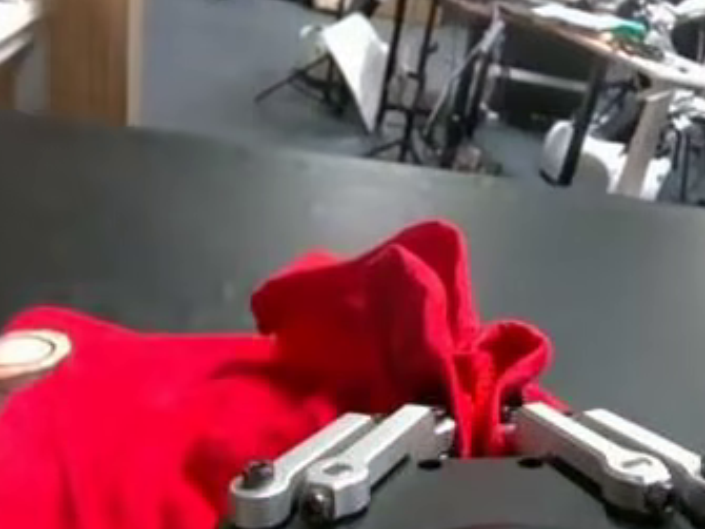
In the actual world, the spot at (152, 165) is how far from the spot at (68, 38)? I need it in m. Number only. Answer: 0.66
distance from camera to the spot at (335, 72)? I need it in m. Number only. Answer: 3.55
Guess how far the spot at (152, 165) is from the lens. I need it in m. Number only. Answer: 0.55
The spot at (68, 38) closer than the spot at (135, 159)? Return a boolean. Answer: false
distance from camera to the spot at (499, 87)? I need it in m. Number only. Answer: 3.98
Determine whether the spot at (501, 89) is located at a distance greater than 2 m from the camera. Return a boolean. Answer: true
